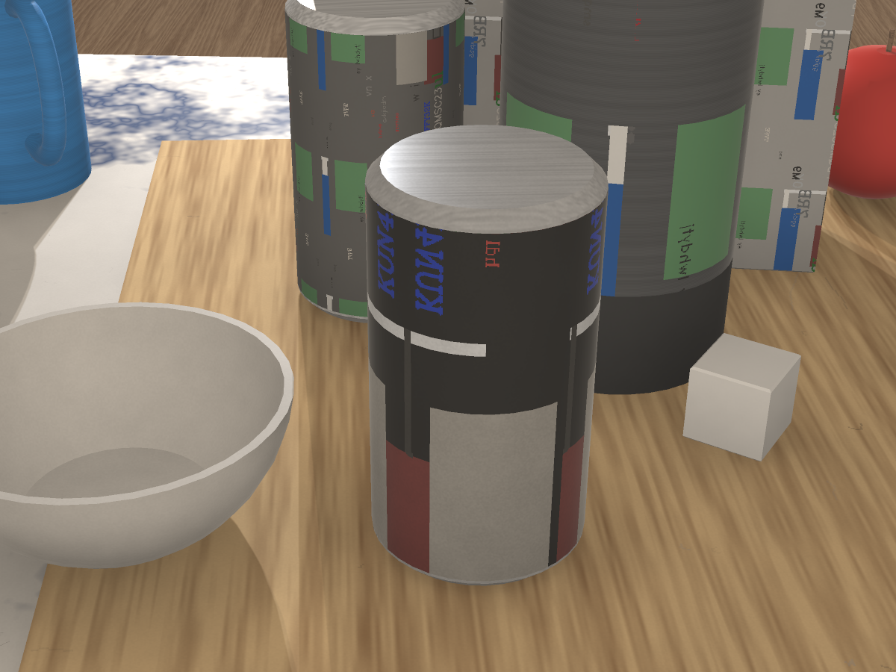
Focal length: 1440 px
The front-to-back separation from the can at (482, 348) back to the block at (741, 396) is 9.4 centimeters.
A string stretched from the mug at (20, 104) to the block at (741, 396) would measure 35.3 centimeters.
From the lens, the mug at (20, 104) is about 63.9 centimeters away.
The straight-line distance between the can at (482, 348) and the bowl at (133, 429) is 15.4 centimeters.
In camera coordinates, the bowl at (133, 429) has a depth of 47.9 centimeters.
